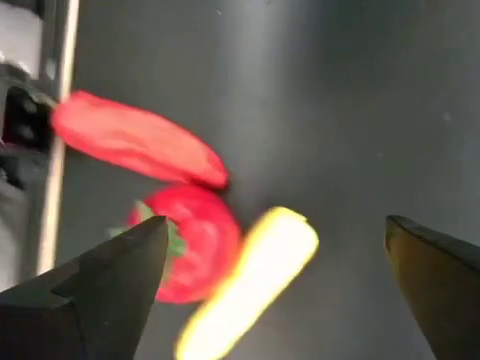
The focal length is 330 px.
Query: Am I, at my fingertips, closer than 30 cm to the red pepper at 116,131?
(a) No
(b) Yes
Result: b
